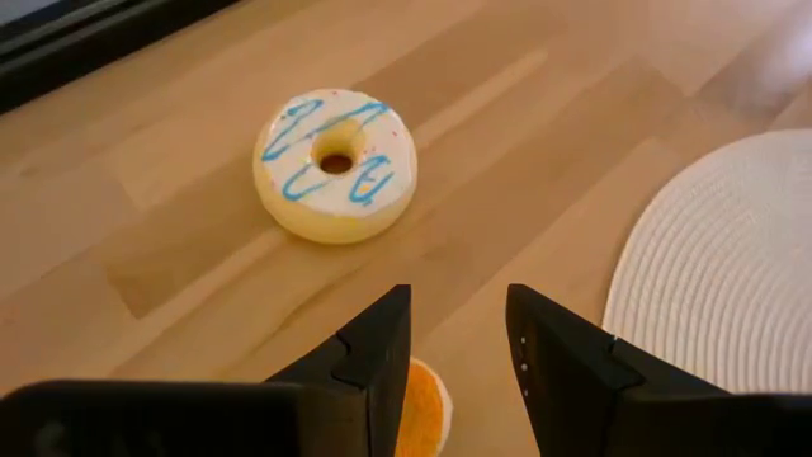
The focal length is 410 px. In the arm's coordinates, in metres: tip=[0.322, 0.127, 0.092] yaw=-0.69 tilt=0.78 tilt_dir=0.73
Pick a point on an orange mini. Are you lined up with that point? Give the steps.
Orange mini: pixel (425, 409)
Going straight down, the gripper lands at: (402, 354)
Gap right in the image ≈ 0.008 m
Gap up in the image ≈ -0.024 m
Image right, in the arm's axes = (cos(yaw), sin(yaw)) = (cos(-0.69), sin(-0.69)) = (0.771, -0.637)
Image up, in the arm's axes = (-sin(yaw), cos(yaw)) = (0.637, 0.771)
Move = gap right · image right + gap up · image up = 0.008 · (0.771, -0.637) + (-0.024) · (0.637, 0.771) = (-0.009, -0.024) m
New position = tip + move = (0.322, 0.127) + (-0.009, -0.024) = (0.313, 0.103) m
Distance to move = √((-0.009)² + (-0.024)²) = 0.026 m
Lined up (within 0.02 m)? 0.026 ≥ 0.02, so no
